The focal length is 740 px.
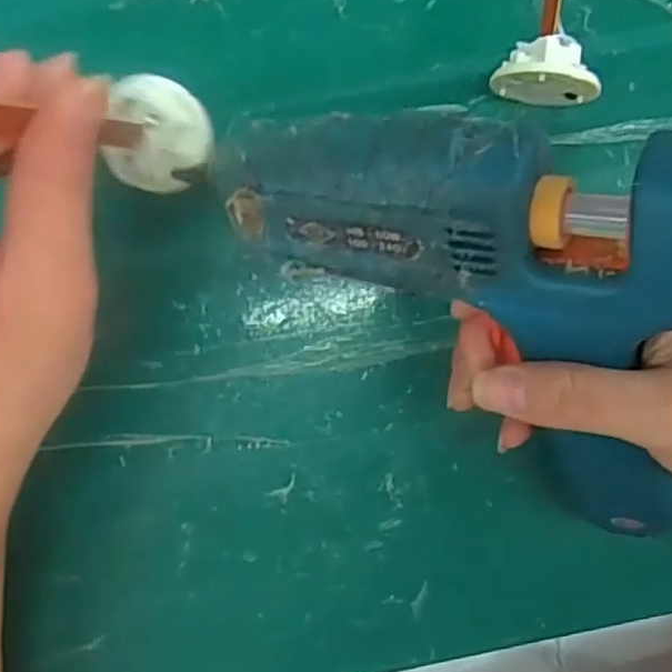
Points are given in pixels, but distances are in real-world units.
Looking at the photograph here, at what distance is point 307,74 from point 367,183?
0.105 metres

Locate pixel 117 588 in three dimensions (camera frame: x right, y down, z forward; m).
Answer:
(-0.086, 0.101, 0.312)

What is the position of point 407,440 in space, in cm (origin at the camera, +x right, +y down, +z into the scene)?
(2.9, 4.2, 29.7)

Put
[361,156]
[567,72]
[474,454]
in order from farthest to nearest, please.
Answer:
[474,454] → [567,72] → [361,156]

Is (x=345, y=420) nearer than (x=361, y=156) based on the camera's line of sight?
No

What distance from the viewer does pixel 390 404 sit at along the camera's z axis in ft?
0.974

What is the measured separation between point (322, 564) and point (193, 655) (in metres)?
0.064

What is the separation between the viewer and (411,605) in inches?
11.91

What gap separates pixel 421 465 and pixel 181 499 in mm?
96

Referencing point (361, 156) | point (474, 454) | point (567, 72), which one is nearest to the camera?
point (361, 156)

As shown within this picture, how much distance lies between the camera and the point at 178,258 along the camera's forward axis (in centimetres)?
29.5

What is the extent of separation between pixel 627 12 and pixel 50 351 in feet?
0.782

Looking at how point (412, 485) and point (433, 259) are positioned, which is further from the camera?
point (412, 485)

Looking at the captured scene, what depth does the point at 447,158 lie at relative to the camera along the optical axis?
7.50 inches

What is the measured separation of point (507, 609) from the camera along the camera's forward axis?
0.298 meters

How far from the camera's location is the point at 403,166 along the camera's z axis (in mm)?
197

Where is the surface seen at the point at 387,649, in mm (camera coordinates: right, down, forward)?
(22, 129, 304)

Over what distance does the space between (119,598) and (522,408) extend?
191 millimetres

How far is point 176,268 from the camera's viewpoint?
0.972 ft

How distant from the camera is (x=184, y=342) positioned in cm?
30.0

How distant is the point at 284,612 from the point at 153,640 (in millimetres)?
54

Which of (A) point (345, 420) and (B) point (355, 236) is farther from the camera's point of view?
(A) point (345, 420)

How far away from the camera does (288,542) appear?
30.4 cm
